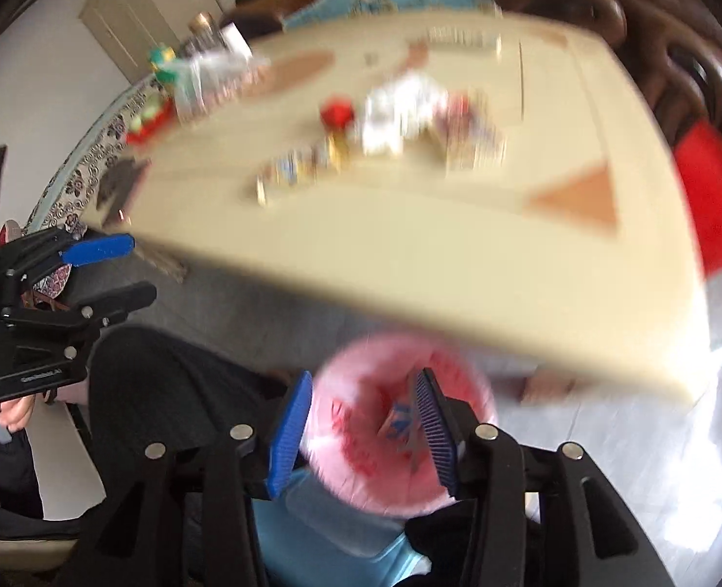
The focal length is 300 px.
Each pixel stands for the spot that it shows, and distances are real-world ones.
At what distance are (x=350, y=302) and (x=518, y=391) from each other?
0.517 metres

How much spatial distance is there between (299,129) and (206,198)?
0.151 metres

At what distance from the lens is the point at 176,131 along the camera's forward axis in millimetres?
516

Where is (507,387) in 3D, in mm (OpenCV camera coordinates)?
(317, 202, 570)

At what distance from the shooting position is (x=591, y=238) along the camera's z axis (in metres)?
0.191

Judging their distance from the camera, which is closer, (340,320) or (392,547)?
(392,547)

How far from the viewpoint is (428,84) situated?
0.826 feet

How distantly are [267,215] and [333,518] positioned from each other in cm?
65.5

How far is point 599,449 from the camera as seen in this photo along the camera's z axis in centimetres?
44.3

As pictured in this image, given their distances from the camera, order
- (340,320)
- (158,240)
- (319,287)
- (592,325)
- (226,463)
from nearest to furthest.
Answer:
(226,463) < (592,325) < (319,287) < (158,240) < (340,320)

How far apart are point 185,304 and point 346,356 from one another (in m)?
0.794

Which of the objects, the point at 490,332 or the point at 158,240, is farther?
the point at 158,240

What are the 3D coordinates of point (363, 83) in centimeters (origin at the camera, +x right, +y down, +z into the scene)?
(0.3, -30.6, 35.8)

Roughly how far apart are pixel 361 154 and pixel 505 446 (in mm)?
295

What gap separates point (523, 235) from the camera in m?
0.210

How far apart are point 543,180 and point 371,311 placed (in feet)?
0.651

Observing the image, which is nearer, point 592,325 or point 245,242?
point 592,325

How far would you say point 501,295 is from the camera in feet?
0.651

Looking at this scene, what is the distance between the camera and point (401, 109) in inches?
9.80

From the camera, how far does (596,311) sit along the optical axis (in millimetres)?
172

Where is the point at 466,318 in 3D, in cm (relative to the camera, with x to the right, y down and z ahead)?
(7.4, 1.7, 20.0)

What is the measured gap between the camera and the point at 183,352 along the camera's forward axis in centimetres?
33.6

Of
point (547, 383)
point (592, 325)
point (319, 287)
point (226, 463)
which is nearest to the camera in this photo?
point (226, 463)
